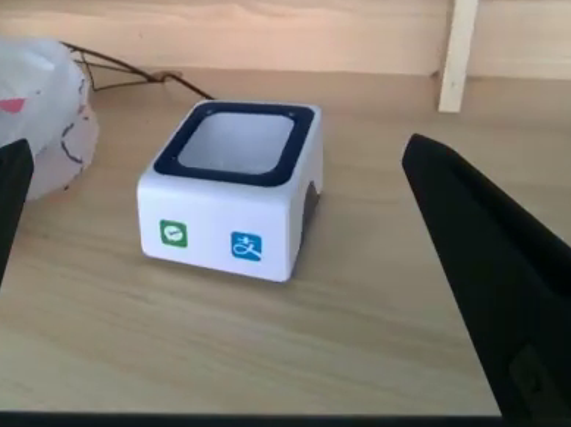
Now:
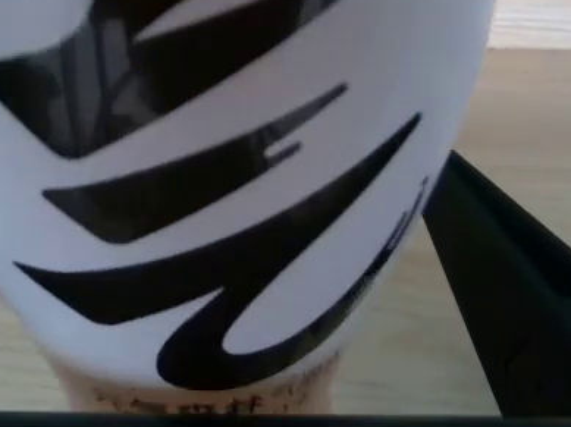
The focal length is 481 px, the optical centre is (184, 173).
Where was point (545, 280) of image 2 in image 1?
on the gripper
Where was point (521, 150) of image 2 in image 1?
out of view
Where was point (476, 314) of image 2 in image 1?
on the gripper
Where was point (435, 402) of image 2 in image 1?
out of view
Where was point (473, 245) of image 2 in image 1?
on the gripper
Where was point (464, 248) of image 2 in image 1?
on the gripper
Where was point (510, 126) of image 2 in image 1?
out of view
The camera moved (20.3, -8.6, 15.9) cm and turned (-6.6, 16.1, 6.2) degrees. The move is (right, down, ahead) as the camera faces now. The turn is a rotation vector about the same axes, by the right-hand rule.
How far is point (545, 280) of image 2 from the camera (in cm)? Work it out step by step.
Match in image 1: it moves with the camera, so can't triangulate
Estimated depth ~ 7.9 cm
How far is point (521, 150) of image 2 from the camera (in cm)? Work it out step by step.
Match in image 1: out of view, so can't triangulate
Estimated depth ~ 27.2 cm
